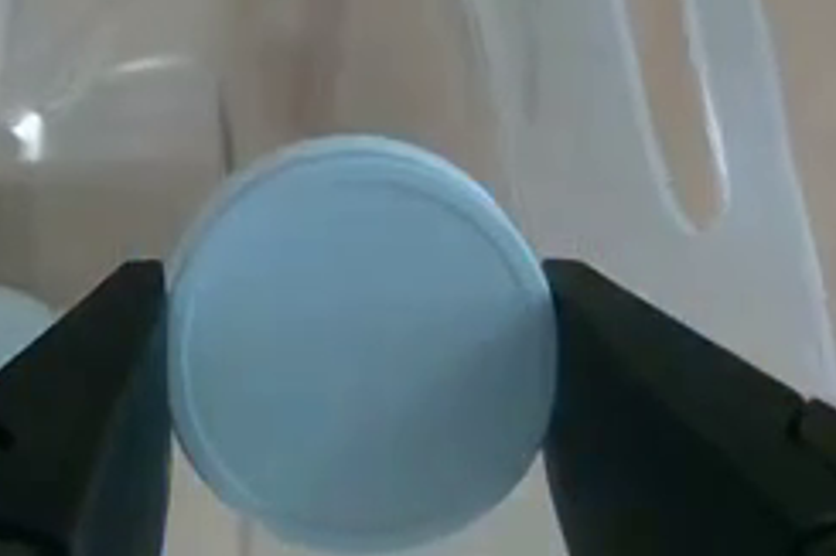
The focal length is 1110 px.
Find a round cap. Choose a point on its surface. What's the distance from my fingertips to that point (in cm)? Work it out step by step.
Where the fingertips would meet: at (374, 330), depth ≈ 10.9 cm
Round cap: at (363, 322), depth ≈ 9.8 cm
Forward = object depth - fingertip depth = 9.8 - 10.9 = -1.1 cm
Right of the fingertips ≈ -0.2 cm
Down from the fingertips ≈ -0.3 cm
Distance = √(forward² + right² + down²) = √((-1.1)² + (-0.2)² + (-0.3)²) = 1.2 cm
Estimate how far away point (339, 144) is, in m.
0.10
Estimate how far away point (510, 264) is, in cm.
9.7
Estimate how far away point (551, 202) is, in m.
0.20
